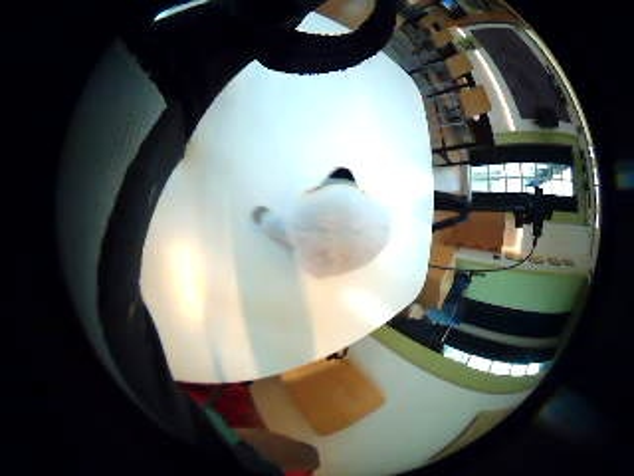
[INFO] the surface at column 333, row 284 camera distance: 8 in
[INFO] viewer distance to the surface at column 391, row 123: 9 in
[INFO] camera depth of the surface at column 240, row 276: 6 in
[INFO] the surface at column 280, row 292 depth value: 7 in
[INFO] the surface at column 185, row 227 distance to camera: 5 in
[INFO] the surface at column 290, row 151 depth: 6 in
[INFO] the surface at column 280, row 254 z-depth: 7 in
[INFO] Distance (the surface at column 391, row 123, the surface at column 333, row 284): 12 in
